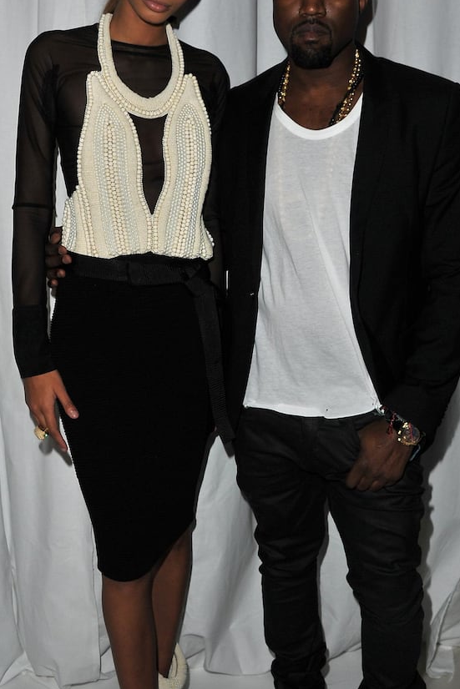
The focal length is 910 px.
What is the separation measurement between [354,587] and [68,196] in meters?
0.98

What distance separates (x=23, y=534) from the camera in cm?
230

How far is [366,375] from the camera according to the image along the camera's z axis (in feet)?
5.67

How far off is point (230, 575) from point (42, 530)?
0.49 m

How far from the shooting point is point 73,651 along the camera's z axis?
2.31 metres

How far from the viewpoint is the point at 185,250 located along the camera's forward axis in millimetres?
1734

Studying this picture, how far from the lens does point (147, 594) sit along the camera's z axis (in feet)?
5.91

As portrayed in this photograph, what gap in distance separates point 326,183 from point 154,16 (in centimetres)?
43

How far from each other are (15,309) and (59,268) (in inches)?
4.5

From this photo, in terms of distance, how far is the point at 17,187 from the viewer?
170cm

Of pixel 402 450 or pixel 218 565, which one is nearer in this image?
pixel 402 450

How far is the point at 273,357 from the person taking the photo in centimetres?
179

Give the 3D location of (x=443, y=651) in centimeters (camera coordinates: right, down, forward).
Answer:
(56, 80, 236)

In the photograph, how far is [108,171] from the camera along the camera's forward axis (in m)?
1.67

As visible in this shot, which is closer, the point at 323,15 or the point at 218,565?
the point at 323,15

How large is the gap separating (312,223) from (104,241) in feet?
1.26

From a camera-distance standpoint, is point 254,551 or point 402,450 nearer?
point 402,450

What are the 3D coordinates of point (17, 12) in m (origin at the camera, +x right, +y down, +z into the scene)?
(-0.46, -0.71, 1.99)

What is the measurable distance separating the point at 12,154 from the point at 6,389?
55cm

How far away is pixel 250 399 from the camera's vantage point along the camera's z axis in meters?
1.84

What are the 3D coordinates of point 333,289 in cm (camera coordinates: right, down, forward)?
(19, -10, 170)
